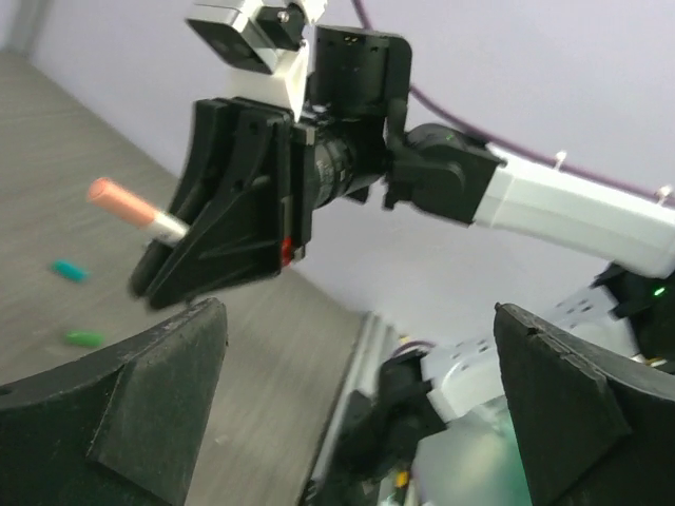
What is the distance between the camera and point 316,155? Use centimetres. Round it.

That's 29 centimetres.

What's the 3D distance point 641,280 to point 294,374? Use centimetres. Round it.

The distance is about 40 centimetres.

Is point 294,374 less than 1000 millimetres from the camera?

Yes

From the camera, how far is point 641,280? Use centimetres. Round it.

Around 38 centimetres.

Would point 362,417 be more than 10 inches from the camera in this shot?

Yes

